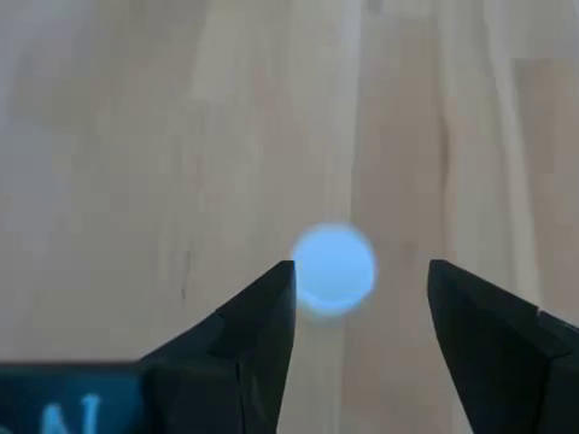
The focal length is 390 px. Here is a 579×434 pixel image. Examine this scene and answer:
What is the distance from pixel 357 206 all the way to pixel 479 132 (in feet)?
0.280

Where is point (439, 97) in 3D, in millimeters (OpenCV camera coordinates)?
(87, -70, 219)

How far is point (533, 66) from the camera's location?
228 mm

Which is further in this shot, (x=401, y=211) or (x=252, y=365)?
(x=401, y=211)

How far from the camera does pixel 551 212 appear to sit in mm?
191

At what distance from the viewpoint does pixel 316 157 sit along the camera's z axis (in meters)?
0.204

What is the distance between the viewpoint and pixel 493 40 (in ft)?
0.772

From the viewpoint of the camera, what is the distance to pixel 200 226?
19.0 cm

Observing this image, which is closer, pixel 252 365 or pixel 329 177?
pixel 252 365

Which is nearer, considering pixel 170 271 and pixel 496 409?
pixel 496 409

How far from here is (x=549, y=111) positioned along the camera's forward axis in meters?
0.215

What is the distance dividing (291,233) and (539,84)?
17.7 centimetres

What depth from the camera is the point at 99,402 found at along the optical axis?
0.037 metres

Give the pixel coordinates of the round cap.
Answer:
(332, 268)

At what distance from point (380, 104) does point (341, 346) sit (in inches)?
5.23

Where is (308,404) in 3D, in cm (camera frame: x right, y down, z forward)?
(0.8, 7.7, 16.1)

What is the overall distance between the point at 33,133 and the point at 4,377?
0.693 feet

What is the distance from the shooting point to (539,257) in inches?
7.18
